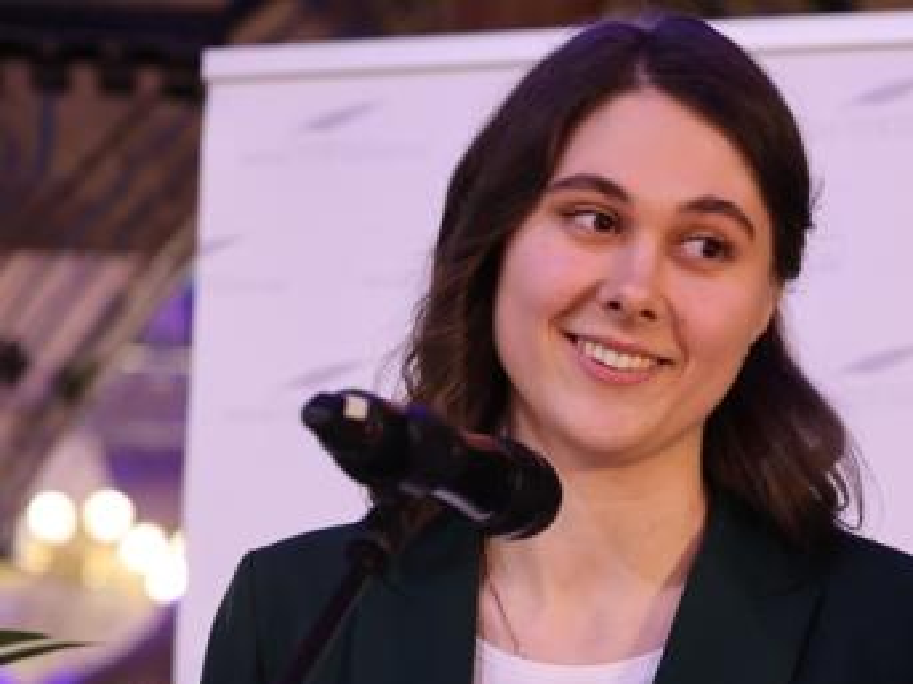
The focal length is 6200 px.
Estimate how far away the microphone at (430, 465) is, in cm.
263.4
